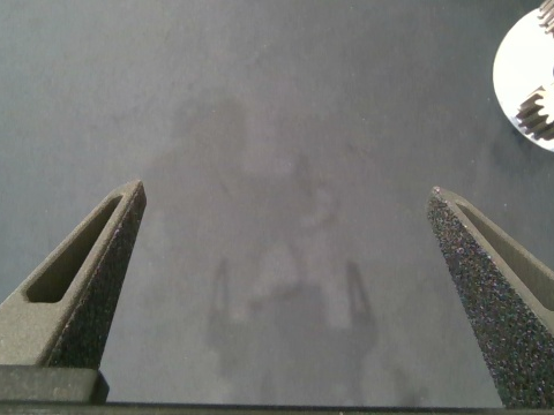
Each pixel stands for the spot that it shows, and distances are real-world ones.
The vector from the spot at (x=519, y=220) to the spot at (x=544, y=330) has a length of 27 cm.
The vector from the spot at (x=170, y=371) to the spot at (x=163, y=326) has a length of 4 cm.
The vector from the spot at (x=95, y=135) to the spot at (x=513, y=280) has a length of 33 cm.
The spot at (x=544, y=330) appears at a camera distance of 8 cm.
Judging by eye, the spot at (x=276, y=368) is 29 cm from the camera.
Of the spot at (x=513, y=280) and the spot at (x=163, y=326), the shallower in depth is the spot at (x=513, y=280).
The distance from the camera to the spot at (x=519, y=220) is 31 cm.
